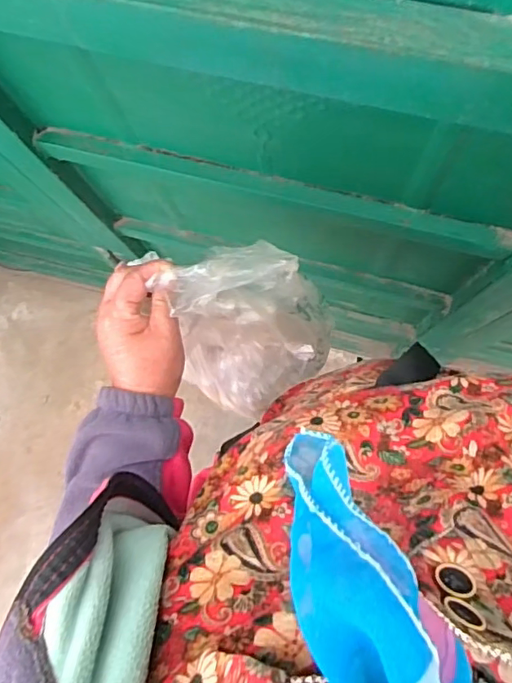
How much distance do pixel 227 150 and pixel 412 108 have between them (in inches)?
10.79

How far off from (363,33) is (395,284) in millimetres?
573

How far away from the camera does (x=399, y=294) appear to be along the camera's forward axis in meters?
0.888

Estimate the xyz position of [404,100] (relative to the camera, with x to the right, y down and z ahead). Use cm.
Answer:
(9.7, -15.7, 35.4)

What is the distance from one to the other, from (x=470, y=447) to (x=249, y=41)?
273 mm

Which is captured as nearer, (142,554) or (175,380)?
(142,554)

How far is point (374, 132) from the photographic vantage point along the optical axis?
470mm

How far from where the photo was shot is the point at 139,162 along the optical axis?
660 mm

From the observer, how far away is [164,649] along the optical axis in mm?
238

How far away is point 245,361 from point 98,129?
0.320 m

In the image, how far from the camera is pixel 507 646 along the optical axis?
0.182 m

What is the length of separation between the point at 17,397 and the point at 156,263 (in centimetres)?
131.9

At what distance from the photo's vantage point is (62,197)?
0.826 m

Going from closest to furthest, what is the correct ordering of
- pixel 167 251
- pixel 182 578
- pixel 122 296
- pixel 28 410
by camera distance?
pixel 182 578 → pixel 122 296 → pixel 167 251 → pixel 28 410

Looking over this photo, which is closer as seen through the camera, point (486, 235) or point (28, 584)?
point (28, 584)

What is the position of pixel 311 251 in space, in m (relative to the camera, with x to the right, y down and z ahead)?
(0.085, -0.137, 0.827)

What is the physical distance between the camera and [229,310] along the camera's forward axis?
49.2cm

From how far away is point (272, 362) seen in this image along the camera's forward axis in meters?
0.592

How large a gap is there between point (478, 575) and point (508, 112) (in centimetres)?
27.3

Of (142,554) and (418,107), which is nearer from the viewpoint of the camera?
(142,554)

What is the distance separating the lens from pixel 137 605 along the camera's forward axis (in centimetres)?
24.0

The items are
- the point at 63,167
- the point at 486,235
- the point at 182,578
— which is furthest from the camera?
the point at 63,167

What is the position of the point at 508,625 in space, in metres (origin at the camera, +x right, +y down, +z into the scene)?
(0.088, 0.099, 0.189)
